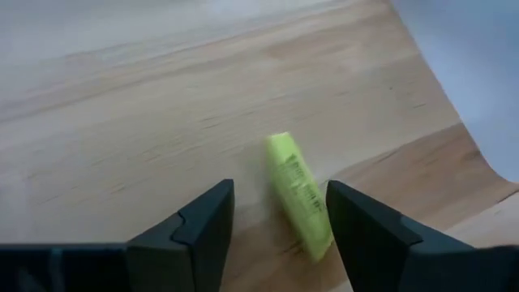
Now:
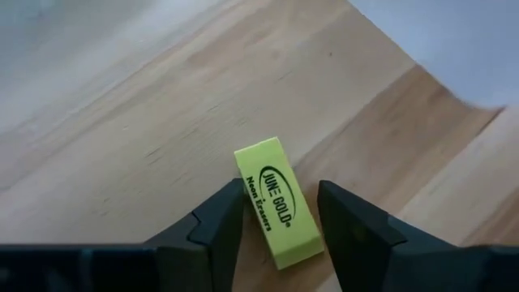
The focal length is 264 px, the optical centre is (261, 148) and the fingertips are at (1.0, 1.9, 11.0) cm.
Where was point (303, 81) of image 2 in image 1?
[360, 104]
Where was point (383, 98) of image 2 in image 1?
[427, 141]
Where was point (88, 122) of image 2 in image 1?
[157, 73]
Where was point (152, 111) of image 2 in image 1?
[219, 82]
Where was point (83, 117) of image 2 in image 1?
[154, 66]
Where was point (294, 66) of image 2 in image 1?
[356, 88]
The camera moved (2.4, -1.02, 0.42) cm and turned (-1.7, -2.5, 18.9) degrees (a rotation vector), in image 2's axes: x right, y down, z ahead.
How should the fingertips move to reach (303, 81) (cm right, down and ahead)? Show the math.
Same point in image 1: (360, 104)
Lens distortion: small
Corrected for the turn = (360, 104) rotated by (1.7, 2.5, -18.9) degrees = (352, 63)
Shift in x = 352 - 303 = 49 px
Pixels from centre = 352 - 261 = 91 px
Depth = (focal length * move right - pixels from centre * move ahead) / shift = (264 * 2.4 - 91 * 0.42) / 49 = (633.6 - 38.22) / 49 = 595.38 / 49 = 12.2 cm
Right of the camera = (x - centre x) * depth / focal length = (303 - 261) * 12.2 / 264 = 1.9 cm
Down from the camera = (y - centre y) * depth / focal length = (81 - 148) * 12.2 / 264 = -3.1 cm
Offset = (right, down, depth) - fingertips = (1.9, -3.1, 12.2) - (1.0, 1.9, 11.0) = (0.9, -5.0, 1.2) cm
Would the fingertips close on that exact spot? no
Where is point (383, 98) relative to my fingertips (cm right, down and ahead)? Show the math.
Same point in image 1: (427, 141)
Lens distortion: small
Corrected for the turn = (427, 141) rotated by (1.7, 2.5, -18.9) degrees = (431, 76)
Shift in x = 431 - 383 = 48 px
Pixels from centre = 431 - 261 = 170 px
Depth = (focal length * move right - pixels from centre * move ahead) / shift = (264 * 2.4 - 170 * 0.42) / 48 = (633.6 - 71.4) / 48 = 562.2 / 48 = 11.7 cm
Right of the camera = (x - centre x) * depth / focal length = (383 - 261) * 11.7 / 264 = 5.4 cm
Down from the camera = (y - centre y) * depth / focal length = (98 - 148) * 11.7 / 264 = -2.2 cm
Offset = (right, down, depth) - fingertips = (5.4, -2.2, 11.7) - (1.0, 1.9, 11.0) = (4.4, -4.1, 0.7) cm
Would the fingertips close on that exact spot? no
